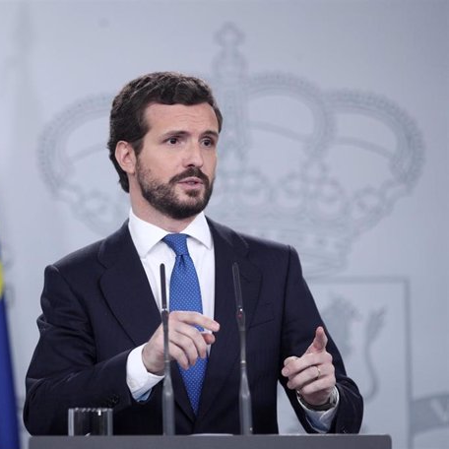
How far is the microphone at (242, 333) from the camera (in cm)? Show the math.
Opposite edges: (238, 264), (246, 435)
True span across the view ~ 21.9 cm
Span in pixels = sqrt((246 - 238)**2 + (435 - 264)**2) = 171 px
Focal length ~ 4660 px
Distance = focal length * true span / span in pixels = 4660 * 21.9 / 171 = 596.8 cm
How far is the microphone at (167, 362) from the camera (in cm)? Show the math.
Opposite edges: (163, 263), (169, 436)
True span across the view ~ 22.1 cm
Span in pixels = sqrt((169 - 163)**2 + (436 - 263)**2) = 173 px
Distance = focal length * true span / span in pixels = 4660 * 22.1 / 173 = 595.3 cm
